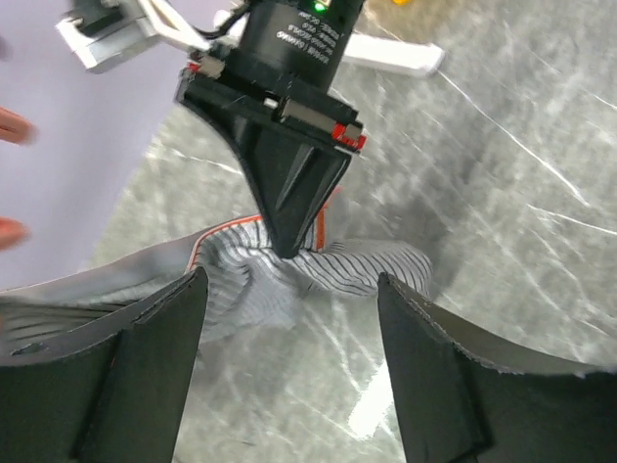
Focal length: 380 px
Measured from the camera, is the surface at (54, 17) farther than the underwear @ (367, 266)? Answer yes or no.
Yes.
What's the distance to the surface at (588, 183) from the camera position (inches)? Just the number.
13.8
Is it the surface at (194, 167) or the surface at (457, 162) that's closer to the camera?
surface at (457, 162)
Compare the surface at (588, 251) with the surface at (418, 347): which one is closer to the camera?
surface at (418, 347)
